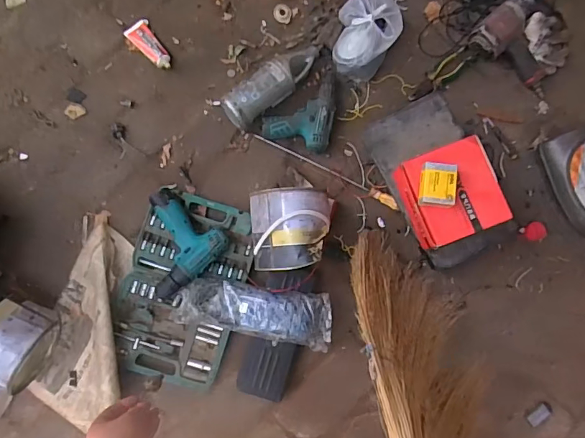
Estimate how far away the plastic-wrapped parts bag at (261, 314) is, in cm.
92.1
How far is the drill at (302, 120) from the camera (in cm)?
103.8
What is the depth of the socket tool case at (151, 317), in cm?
94.9
